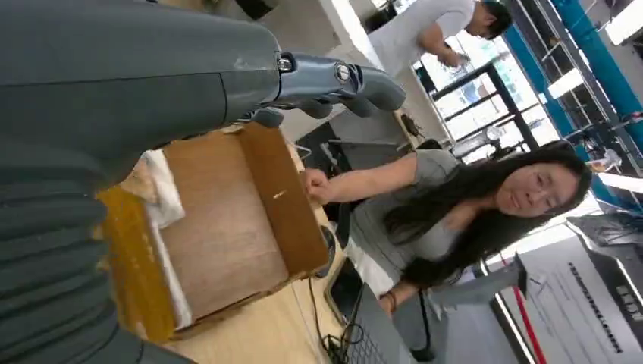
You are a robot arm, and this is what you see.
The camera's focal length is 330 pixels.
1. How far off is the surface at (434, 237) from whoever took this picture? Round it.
approximately 32 inches
